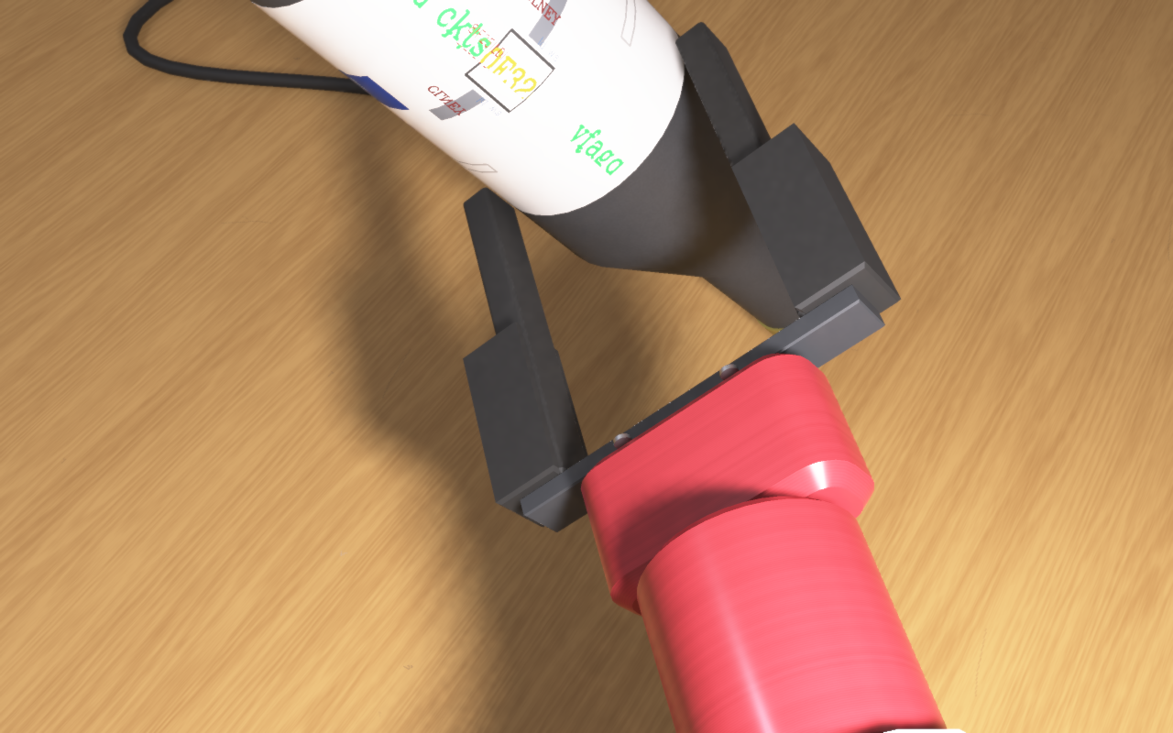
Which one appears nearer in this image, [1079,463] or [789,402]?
[789,402]

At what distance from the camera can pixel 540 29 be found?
14.29 inches

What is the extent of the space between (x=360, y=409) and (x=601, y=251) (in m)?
0.137

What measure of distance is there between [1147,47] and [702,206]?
15.06 inches

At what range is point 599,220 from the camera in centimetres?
41.8

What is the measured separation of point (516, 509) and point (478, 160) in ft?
0.343

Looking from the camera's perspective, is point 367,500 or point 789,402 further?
point 367,500

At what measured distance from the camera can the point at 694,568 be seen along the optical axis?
0.973ft

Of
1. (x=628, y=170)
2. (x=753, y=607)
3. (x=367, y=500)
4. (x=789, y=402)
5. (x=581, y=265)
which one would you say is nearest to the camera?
(x=753, y=607)

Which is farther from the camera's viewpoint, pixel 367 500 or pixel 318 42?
pixel 367 500

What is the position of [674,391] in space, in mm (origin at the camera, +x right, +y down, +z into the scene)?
(35, 10, 530)

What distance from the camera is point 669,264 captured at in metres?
0.448

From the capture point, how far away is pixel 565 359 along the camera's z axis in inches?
21.27

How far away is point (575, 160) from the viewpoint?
1.294ft

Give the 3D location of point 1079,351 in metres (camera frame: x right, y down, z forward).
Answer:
(0.202, -0.006, 0.550)

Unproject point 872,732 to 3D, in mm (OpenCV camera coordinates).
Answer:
(57, 72, 265)

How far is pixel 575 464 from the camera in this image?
359 mm

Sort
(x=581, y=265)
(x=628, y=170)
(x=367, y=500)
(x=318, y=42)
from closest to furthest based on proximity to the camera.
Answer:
(x=318, y=42) → (x=628, y=170) → (x=367, y=500) → (x=581, y=265)

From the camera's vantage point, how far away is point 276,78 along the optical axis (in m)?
0.646

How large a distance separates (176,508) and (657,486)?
0.231 m

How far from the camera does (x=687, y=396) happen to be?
1.134ft
